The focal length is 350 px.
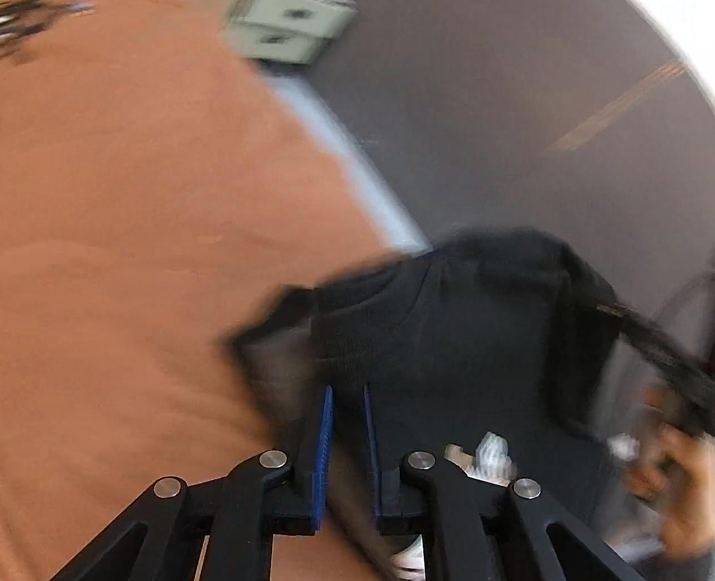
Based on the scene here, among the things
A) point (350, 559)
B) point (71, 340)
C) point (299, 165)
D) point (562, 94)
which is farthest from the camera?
point (562, 94)

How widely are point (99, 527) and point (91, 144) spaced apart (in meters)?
0.251

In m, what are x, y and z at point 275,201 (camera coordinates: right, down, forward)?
(-0.065, -0.072, 0.265)

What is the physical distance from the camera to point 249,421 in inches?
7.06

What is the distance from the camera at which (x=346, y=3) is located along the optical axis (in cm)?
89.1

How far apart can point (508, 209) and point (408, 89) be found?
0.492 m

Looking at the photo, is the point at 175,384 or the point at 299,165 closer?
the point at 175,384

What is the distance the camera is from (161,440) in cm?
14.5

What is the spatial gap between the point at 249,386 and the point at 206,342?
36mm

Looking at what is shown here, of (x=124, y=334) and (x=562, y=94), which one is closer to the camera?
(x=124, y=334)

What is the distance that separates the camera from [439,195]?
3.467 ft

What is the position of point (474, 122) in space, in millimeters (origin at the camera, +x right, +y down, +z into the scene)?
(349, -498, 891)

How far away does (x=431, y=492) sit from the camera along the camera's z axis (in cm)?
6.7

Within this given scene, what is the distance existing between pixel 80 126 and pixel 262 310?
0.212 m

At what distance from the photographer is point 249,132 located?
281mm

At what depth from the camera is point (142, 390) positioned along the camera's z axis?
5.92 inches

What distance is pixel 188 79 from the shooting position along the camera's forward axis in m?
0.266

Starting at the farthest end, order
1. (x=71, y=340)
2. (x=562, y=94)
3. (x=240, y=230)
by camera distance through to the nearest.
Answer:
(x=562, y=94) > (x=240, y=230) > (x=71, y=340)

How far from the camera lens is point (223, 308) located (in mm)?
201

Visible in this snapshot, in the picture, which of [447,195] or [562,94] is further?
[447,195]

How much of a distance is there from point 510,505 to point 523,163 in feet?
3.273

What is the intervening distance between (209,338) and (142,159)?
5.76 inches

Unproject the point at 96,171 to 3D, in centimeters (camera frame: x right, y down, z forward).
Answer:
(-18.1, -8.5, 17.8)
